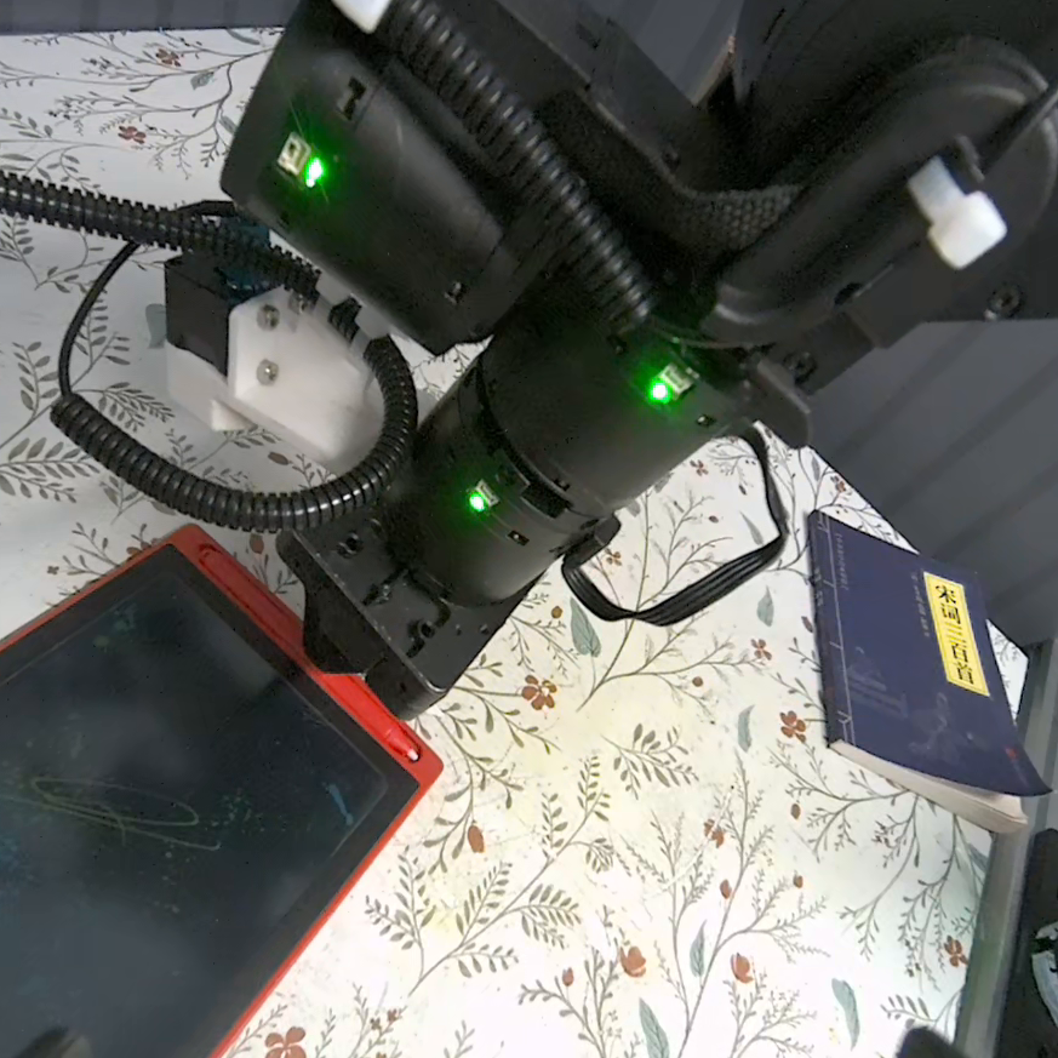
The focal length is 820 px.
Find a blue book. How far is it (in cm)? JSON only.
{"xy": [911, 661], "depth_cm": 51.5}
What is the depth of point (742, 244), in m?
0.137
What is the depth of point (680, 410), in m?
0.176
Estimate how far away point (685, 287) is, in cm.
15.0
